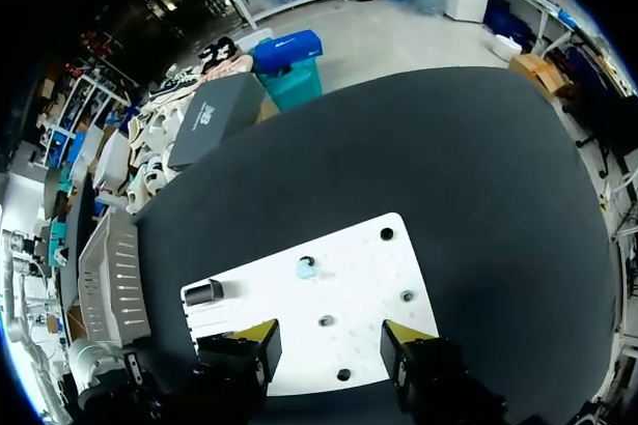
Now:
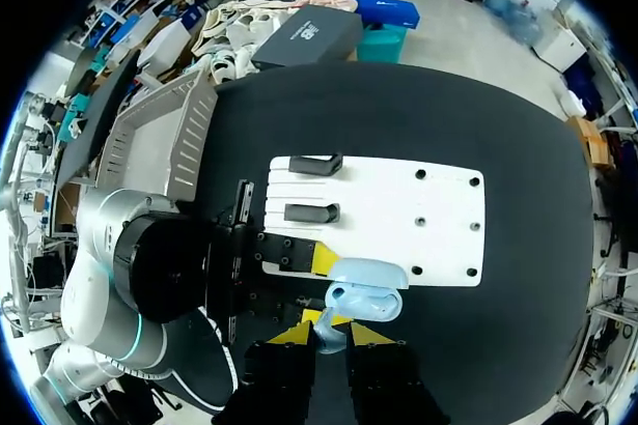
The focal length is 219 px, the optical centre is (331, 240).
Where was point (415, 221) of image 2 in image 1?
[319, 323]
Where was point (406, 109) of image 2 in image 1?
[278, 177]
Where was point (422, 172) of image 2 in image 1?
[308, 258]
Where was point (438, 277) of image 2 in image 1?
[376, 372]
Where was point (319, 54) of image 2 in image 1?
[219, 135]
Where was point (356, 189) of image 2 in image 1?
[251, 302]
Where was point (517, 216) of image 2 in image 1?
[476, 240]
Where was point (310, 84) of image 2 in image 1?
[191, 192]
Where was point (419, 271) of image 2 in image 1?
[347, 375]
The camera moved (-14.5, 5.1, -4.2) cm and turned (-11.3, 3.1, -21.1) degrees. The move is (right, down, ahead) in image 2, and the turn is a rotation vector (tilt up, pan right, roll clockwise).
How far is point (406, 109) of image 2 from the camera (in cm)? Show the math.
Match in image 1: (278, 177)
Lens distortion: too large to triangulate
Depth: about 26.5 cm
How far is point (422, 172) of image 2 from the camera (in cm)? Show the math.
Match in image 1: (308, 258)
Lens distortion: too large to triangulate
Depth: about 24.7 cm
